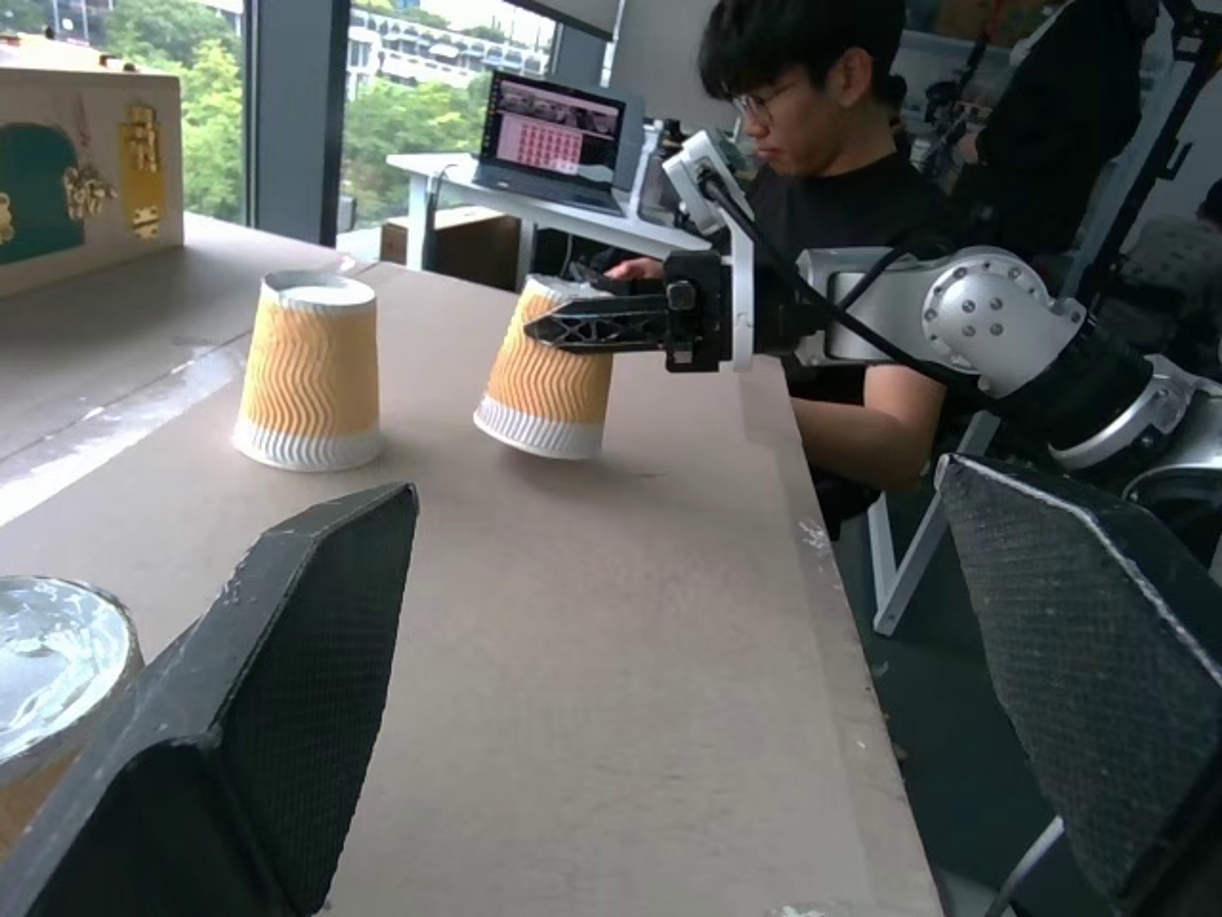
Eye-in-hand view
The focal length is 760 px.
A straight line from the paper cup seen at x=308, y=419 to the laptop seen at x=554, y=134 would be 51.5 inches long.
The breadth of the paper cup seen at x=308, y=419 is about 2.4 inches.
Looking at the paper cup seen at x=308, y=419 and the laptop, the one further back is the laptop.
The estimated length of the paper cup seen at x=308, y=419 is 3.9 inches.
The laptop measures 10.5 inches across.
